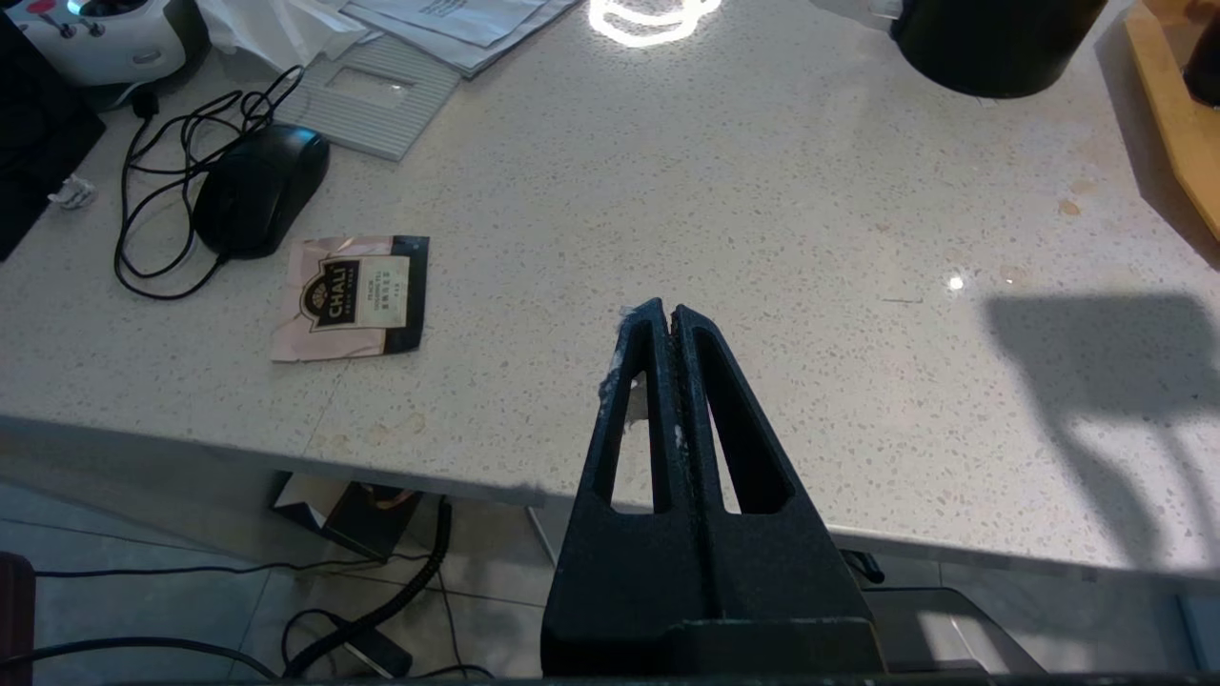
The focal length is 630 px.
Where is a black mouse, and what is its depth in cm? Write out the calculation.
Location: (264, 177)
Opposite edges: (213, 250), (297, 127)
Span in the image = √((297 − 213)² + (250 − 127)²) = 149 px
Physical span ≈ 10.5 cm
Distance = focal length × physical span ÷ span in the image = 630 × 10.5 ÷ 149 = 44.4 cm
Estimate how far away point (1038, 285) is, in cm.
39.9
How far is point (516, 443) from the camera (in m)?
0.348
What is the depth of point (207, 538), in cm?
79.7
